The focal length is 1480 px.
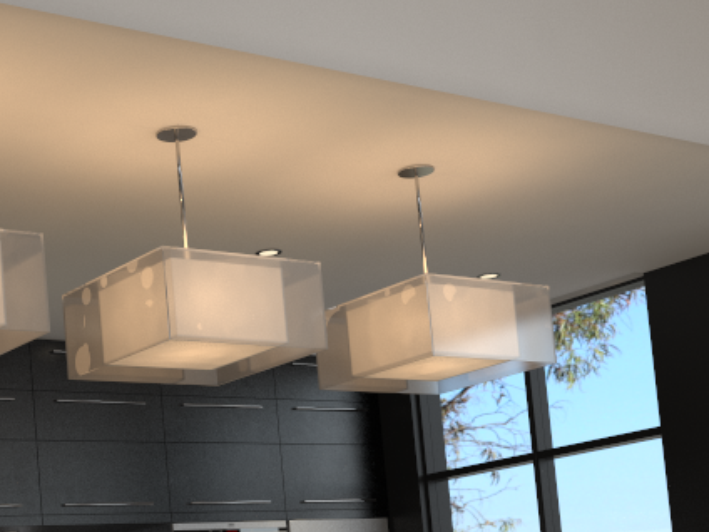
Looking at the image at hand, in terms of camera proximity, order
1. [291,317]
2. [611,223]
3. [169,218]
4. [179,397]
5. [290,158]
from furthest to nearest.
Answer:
[179,397]
[611,223]
[169,218]
[290,158]
[291,317]

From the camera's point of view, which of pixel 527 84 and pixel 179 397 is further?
pixel 179 397

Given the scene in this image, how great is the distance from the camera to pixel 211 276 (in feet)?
13.2

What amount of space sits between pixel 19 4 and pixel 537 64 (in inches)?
69.5

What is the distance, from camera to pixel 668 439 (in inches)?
263

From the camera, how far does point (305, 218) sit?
545 cm

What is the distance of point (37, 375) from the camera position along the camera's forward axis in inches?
267

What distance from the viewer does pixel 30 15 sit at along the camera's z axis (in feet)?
11.7

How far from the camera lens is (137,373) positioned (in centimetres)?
445

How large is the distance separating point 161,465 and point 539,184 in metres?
2.64

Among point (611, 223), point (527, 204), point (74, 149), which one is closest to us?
point (74, 149)

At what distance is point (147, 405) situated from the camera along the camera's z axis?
282 inches

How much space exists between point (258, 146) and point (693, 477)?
9.58 ft

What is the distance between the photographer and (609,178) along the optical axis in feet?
17.7

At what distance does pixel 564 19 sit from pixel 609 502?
9.61 ft

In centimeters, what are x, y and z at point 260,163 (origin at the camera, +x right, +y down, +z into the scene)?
(-30, -32, 479)

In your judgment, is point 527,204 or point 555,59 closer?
point 555,59

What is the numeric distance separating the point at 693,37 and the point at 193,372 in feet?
6.67

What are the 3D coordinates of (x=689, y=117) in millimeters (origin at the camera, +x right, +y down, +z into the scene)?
(1083, -464, 5128)

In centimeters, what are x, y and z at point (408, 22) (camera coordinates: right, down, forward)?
(14, -67, 436)

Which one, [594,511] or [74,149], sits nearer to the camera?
[74,149]

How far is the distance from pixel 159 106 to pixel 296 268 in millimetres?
591

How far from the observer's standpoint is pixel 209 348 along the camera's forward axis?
13.8ft
